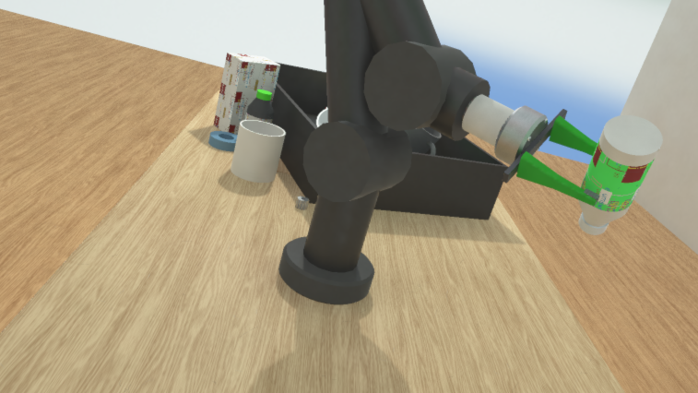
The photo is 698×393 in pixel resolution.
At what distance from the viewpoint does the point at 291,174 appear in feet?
3.836

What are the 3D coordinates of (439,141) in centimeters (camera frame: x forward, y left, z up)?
(142.0, -21.5, 13.1)

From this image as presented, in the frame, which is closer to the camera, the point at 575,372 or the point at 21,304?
the point at 575,372

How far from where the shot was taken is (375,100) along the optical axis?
692 millimetres

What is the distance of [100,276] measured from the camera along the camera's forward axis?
2.311 feet

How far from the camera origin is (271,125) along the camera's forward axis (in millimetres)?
1135

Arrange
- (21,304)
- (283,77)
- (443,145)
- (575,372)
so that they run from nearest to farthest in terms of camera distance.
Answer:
(575,372) < (443,145) < (283,77) < (21,304)

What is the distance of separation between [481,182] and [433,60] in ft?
1.911

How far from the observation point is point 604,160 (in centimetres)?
56.3

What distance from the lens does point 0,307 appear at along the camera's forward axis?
183.9cm

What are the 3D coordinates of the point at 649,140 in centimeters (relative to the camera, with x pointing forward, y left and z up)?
(54.7, -27.6, 5.1)

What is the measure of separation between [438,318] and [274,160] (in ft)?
1.462

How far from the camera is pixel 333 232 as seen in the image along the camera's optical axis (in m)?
0.768

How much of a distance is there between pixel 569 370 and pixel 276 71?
2.779 feet

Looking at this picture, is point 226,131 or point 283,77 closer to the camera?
point 226,131

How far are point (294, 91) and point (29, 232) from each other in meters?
1.309

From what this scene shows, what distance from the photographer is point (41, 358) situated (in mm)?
562

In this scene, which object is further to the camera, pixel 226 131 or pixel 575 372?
pixel 226 131

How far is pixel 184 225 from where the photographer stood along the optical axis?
87.2cm

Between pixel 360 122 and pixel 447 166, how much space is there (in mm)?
454

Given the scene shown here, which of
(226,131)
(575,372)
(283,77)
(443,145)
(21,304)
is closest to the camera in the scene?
(575,372)

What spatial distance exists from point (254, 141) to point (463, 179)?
0.411 m

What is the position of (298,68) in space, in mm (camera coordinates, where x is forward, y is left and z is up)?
(1574, 133, 336)
